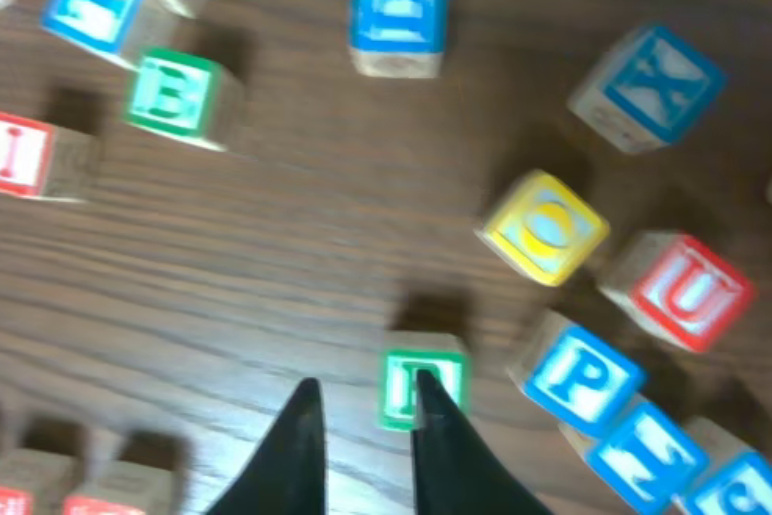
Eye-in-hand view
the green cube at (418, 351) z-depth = 18.1 centimeters
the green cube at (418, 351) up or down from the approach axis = down
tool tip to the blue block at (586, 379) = 11.4 centimeters
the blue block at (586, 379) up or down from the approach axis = down
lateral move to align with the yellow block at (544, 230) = right by 6.5 centimeters
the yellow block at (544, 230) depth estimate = 17.5 centimeters
